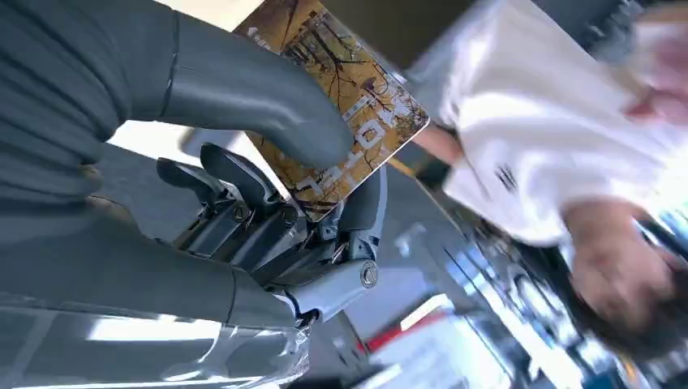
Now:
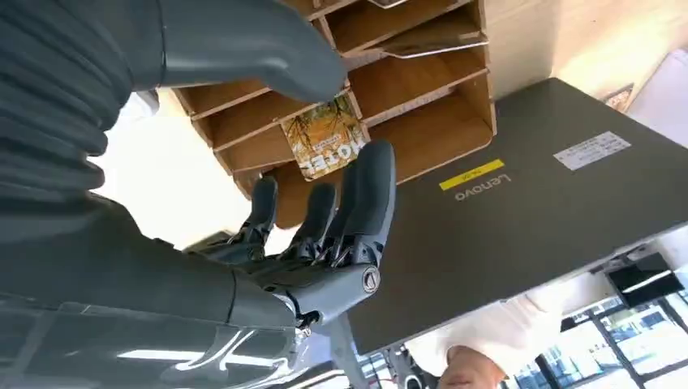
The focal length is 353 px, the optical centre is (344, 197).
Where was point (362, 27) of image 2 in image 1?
out of view
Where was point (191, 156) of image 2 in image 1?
out of view
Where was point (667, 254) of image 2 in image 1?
out of view
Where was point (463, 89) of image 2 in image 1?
out of view
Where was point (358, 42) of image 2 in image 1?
out of view
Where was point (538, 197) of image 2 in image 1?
out of view
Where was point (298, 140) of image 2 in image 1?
out of view
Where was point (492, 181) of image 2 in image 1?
out of view
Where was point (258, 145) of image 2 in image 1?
out of view
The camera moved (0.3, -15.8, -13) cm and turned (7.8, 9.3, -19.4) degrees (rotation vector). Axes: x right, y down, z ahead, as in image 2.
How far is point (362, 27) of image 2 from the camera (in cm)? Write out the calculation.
Same point in image 1: out of view, so can't triangulate
Depth by eye: about 23.3 cm
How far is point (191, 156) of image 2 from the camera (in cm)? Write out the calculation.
Same point in image 1: out of view, so can't triangulate
Depth by eye: about 37.8 cm
